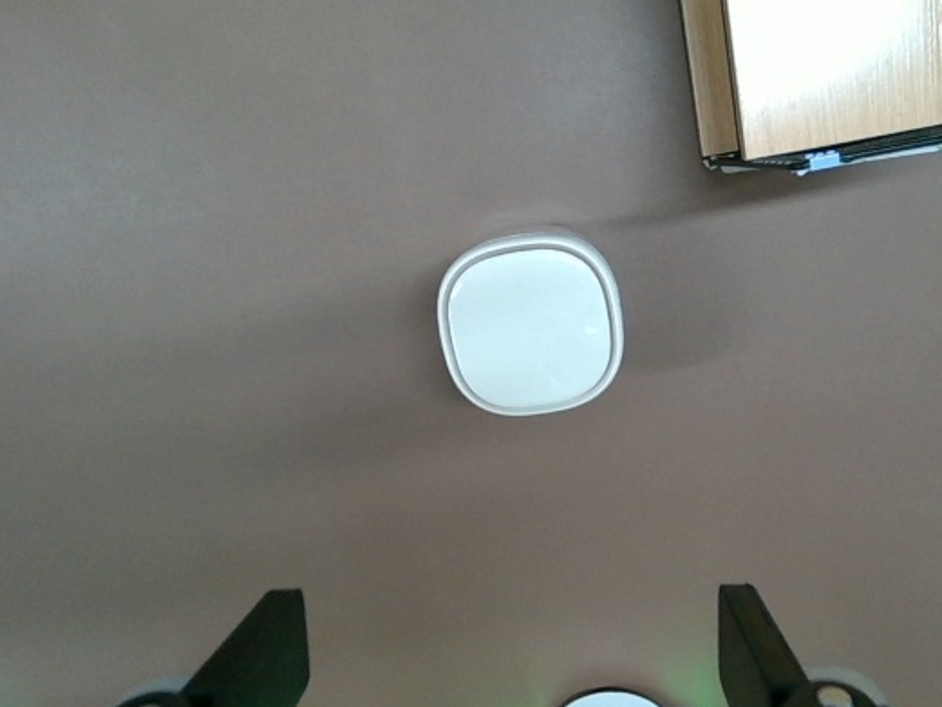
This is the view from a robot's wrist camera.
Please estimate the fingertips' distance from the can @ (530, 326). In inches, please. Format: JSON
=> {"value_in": 14.0}
